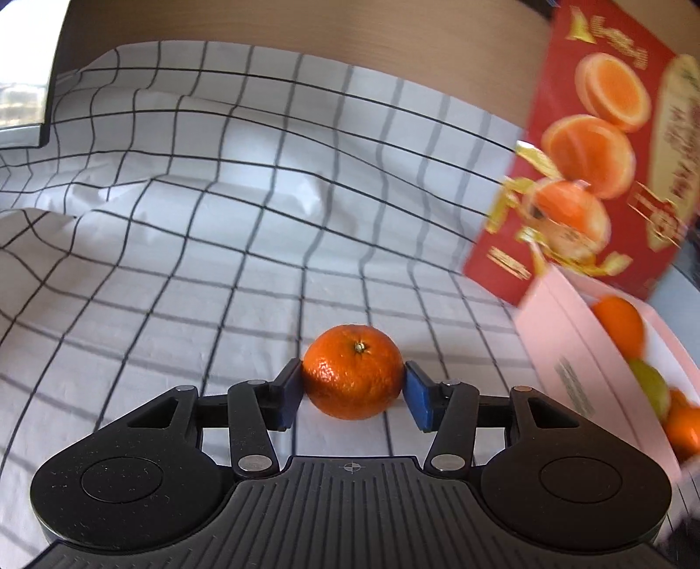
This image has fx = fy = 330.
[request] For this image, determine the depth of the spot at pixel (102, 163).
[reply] From where the picture was taken, the spot at pixel (102, 163) is about 0.211 metres away.
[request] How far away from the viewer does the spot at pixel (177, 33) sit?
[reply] Relative to the camera, the spot at pixel (177, 33) sits at a depth of 0.208 metres.
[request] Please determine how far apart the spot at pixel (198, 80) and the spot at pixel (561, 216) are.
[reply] Measured point to point, the spot at pixel (198, 80) and the spot at pixel (561, 216) are 0.358 metres apart.
